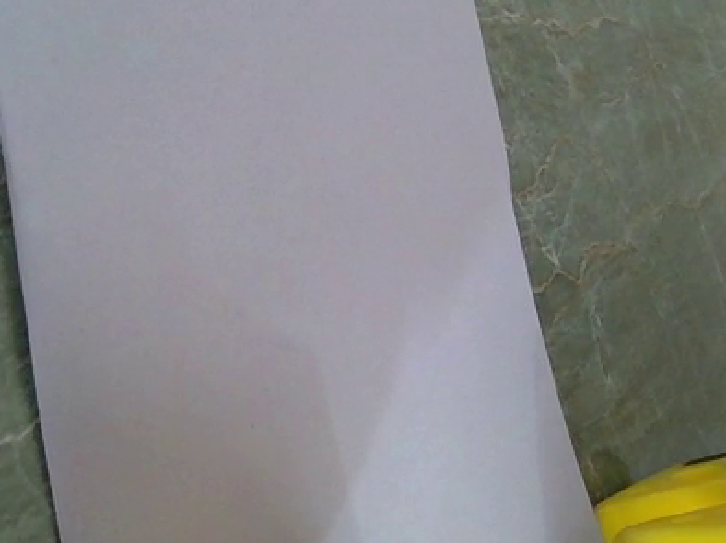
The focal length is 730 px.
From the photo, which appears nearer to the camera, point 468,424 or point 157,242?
point 157,242

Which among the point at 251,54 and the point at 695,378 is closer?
the point at 251,54

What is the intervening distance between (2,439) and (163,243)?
31 mm

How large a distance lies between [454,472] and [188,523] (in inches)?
2.00

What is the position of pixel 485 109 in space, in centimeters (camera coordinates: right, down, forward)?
(2.5, -3.3, 15.0)

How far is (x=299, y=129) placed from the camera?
0.374 feet

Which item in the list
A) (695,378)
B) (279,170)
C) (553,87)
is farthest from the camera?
(695,378)

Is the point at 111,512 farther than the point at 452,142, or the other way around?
the point at 452,142

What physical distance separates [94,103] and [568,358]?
0.350ft

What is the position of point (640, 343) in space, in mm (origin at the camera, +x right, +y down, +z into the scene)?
(68, 18, 177)

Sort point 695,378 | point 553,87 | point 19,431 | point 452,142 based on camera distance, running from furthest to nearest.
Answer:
1. point 695,378
2. point 553,87
3. point 452,142
4. point 19,431

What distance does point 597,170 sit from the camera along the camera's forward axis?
178mm

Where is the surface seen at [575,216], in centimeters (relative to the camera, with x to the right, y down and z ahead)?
(4.9, -1.2, 16.7)

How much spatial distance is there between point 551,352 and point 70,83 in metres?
0.10

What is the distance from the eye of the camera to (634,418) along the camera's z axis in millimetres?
168

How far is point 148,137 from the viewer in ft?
0.31

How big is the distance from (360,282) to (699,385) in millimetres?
124

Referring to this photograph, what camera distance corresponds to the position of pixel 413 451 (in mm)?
117

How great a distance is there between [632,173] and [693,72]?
0.07 meters

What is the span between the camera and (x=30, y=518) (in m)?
0.08

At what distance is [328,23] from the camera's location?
12.3 cm

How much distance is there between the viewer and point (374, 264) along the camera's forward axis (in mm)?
119

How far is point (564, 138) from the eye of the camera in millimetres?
170
